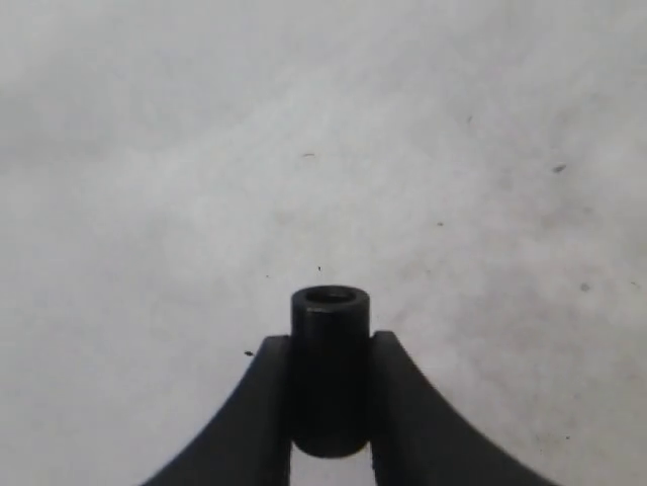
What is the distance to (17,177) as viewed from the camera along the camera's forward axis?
22.6cm

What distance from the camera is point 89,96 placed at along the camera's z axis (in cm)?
21.4

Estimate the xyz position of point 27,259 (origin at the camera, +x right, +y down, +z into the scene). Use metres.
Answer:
(-0.136, 0.017, 0.228)

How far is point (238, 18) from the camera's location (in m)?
0.198

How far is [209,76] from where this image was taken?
0.203 m

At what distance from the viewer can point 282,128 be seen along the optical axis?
0.199 metres

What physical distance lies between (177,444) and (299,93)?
6.19 inches

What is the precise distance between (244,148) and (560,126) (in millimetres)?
120

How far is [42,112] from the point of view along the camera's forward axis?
22.0cm

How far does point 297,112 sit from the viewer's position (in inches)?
7.78

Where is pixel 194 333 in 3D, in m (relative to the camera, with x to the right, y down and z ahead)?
(-0.057, 0.048, 0.213)

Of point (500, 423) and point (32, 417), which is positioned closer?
point (500, 423)

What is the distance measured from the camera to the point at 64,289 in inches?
8.85

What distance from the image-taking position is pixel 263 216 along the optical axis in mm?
204

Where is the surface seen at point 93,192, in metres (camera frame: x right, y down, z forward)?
(-0.102, -0.013, 0.219)

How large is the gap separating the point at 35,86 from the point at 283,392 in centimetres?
19.6

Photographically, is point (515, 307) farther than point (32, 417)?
No

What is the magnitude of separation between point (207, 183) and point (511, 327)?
133 mm

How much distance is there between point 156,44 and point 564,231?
17.6cm

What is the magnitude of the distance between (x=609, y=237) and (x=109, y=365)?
0.689ft

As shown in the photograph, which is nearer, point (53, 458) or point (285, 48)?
point (285, 48)
